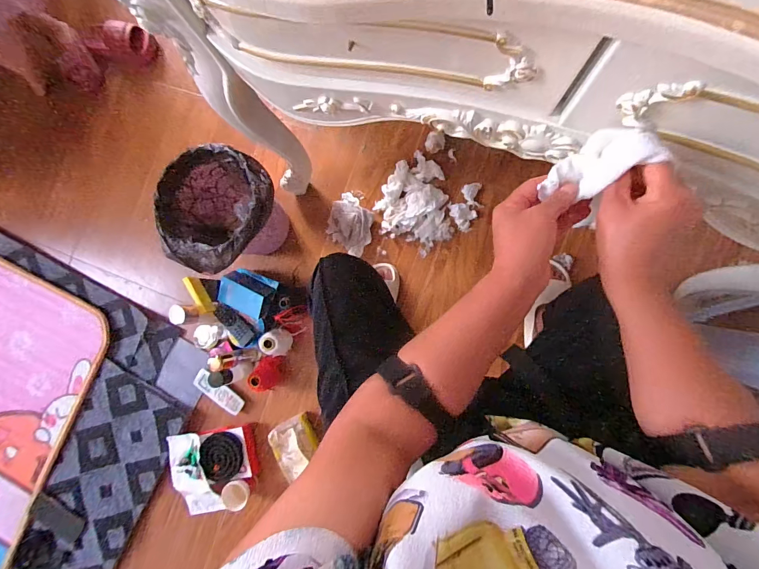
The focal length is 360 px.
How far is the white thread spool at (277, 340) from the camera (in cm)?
97.4
